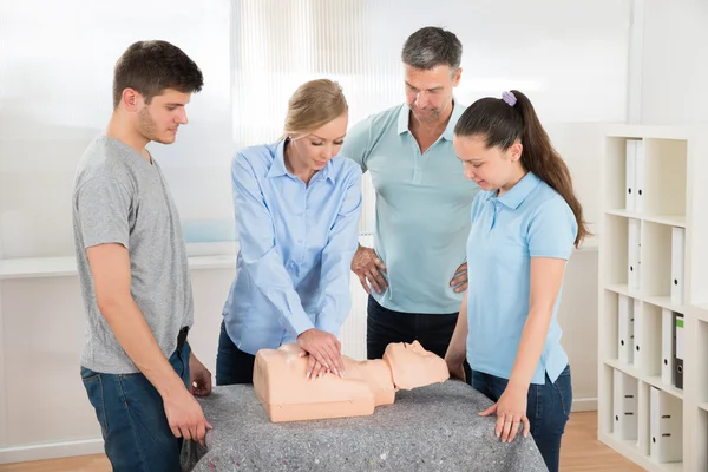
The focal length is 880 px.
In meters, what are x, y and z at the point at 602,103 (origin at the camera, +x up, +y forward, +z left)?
(0.59, 3.91, -1.11)

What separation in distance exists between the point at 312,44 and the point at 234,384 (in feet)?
6.01

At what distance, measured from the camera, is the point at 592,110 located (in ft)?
12.8

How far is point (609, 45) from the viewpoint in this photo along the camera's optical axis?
12.7ft

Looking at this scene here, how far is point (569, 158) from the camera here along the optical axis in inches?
153

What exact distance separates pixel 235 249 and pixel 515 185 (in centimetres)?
199

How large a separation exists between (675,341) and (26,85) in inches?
103

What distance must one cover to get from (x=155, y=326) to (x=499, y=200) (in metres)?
0.75

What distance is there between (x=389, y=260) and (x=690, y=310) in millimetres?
1268

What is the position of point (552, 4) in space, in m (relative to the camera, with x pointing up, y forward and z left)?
(1.00, 3.79, -0.86)

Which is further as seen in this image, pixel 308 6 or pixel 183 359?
pixel 308 6

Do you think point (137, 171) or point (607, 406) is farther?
point (607, 406)

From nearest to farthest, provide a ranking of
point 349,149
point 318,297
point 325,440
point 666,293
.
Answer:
point 325,440 < point 318,297 < point 349,149 < point 666,293

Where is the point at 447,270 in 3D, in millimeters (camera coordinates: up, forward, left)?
(-96, 2418, -259)

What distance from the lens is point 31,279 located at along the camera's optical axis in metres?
3.34

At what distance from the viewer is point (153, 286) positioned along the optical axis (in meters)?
1.71

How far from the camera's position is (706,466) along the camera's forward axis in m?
3.09

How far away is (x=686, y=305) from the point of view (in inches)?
123

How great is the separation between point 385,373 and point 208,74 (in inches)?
80.7

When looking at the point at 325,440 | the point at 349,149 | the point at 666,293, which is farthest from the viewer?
the point at 666,293

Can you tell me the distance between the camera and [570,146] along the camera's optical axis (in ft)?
12.8

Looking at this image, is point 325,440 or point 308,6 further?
point 308,6

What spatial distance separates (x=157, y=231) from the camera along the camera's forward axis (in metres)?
1.70
